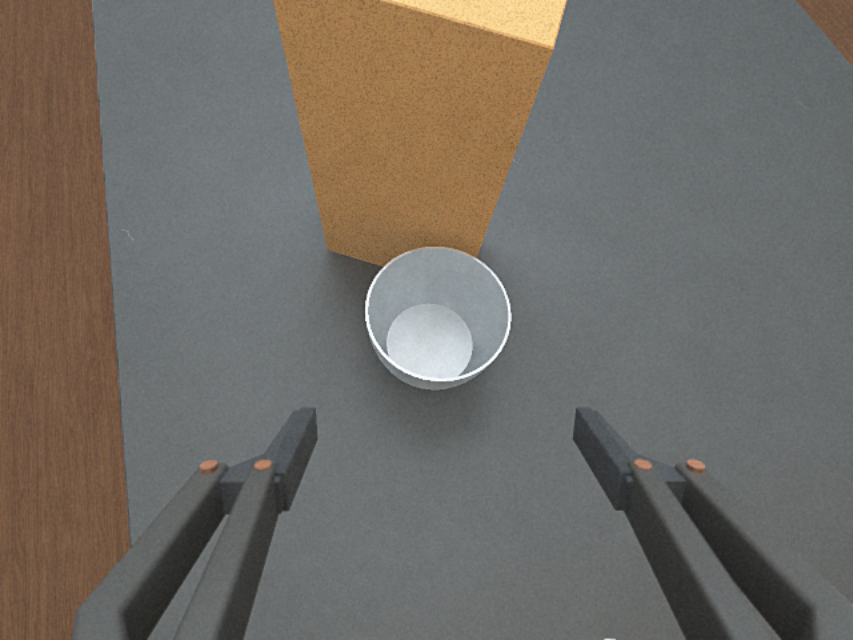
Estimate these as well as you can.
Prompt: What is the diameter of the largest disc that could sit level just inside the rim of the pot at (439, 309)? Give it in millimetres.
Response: 102

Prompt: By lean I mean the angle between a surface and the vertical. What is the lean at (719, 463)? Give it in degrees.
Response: 90

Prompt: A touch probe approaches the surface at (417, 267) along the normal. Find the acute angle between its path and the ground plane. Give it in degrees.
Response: 7

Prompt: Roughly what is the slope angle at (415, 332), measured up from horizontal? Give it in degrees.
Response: 0

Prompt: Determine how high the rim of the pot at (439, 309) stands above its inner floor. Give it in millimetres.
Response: 72

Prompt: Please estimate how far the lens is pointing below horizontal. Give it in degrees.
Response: 67

